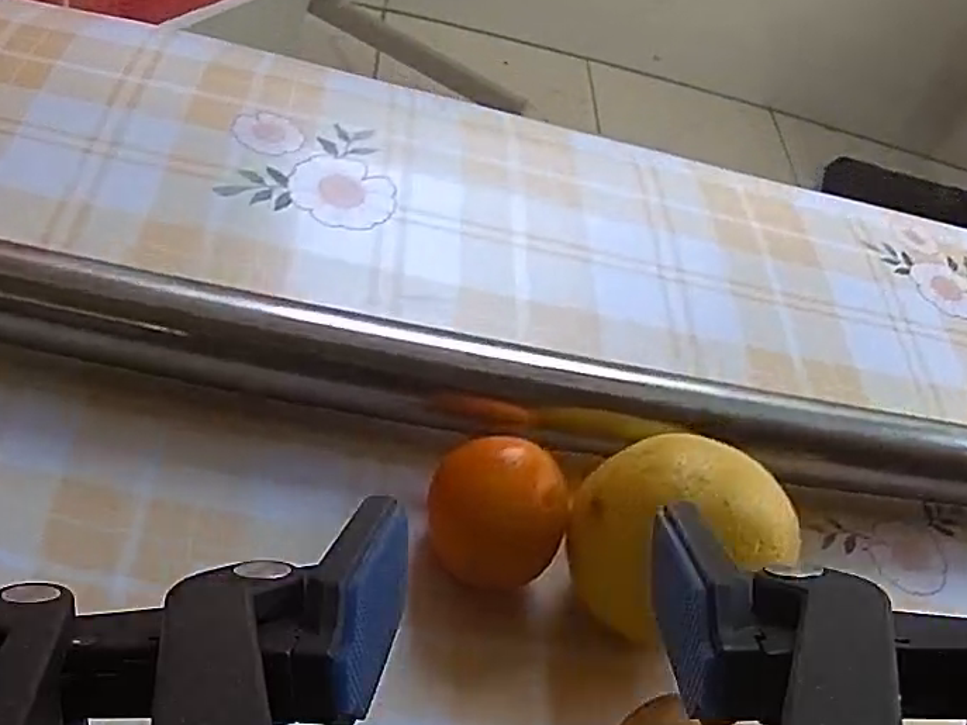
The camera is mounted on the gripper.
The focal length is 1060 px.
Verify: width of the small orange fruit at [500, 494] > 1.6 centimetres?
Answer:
Yes.
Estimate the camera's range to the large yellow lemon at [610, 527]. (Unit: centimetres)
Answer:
Around 24.4 centimetres.
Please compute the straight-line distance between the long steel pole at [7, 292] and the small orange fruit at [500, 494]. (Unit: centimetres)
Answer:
Around 14.0 centimetres.
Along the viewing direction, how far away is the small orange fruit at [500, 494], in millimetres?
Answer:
Around 251 millimetres.
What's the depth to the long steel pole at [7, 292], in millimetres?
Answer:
Around 257 millimetres.
